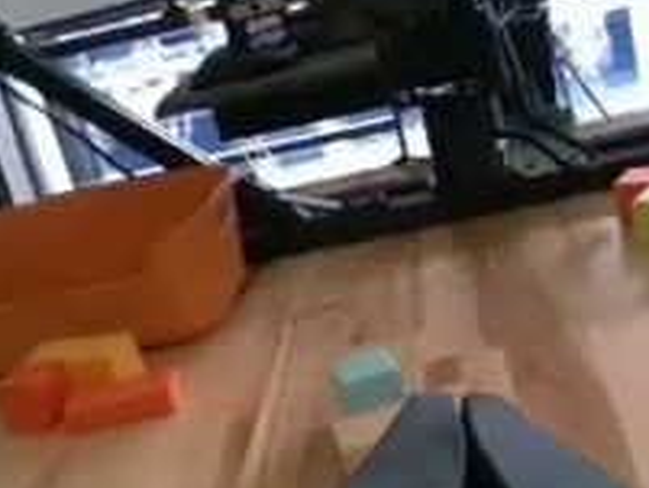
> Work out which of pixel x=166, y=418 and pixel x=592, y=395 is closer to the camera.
pixel x=592, y=395
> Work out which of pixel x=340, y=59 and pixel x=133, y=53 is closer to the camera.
pixel x=340, y=59
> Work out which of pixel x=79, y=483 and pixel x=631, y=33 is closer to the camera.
pixel x=79, y=483
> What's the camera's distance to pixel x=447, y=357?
roughly 556 mm
